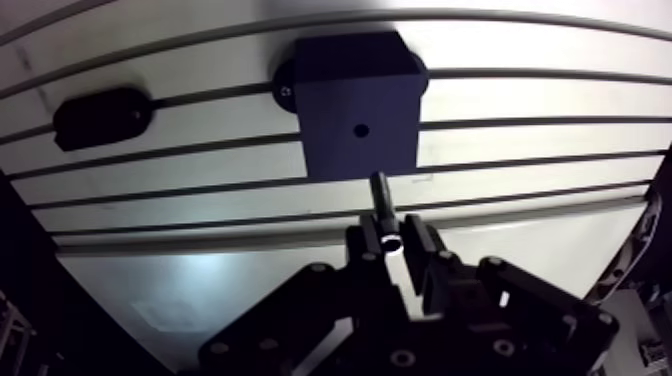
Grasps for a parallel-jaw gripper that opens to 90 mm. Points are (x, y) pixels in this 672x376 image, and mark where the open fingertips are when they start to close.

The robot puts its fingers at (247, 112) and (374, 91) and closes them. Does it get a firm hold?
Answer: No

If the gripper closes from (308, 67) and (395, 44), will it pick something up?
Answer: No

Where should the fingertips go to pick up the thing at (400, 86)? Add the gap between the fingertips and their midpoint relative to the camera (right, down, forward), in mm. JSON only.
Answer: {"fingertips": [[286, 82], [421, 55]], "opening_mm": 89, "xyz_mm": [21, -79, 235]}

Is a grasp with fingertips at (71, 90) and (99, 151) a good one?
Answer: Yes

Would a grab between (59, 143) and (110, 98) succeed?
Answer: No

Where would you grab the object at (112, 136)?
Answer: [[84, 80], [117, 153]]

